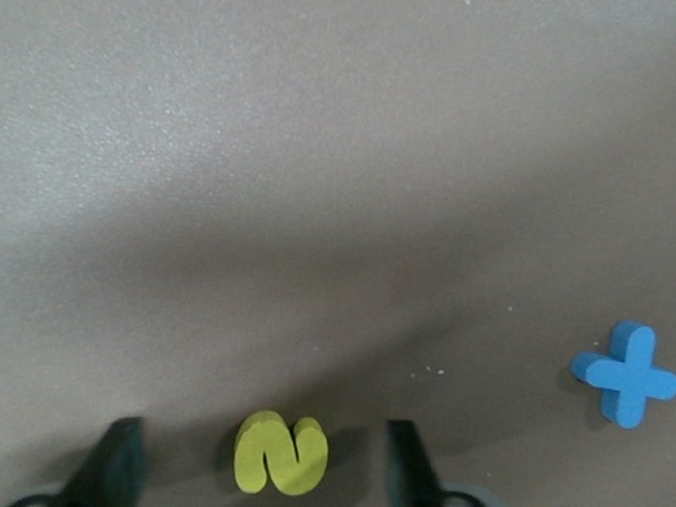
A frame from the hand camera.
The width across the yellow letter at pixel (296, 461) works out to 2.4 cm.
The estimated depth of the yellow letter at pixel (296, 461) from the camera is 15.1 cm.
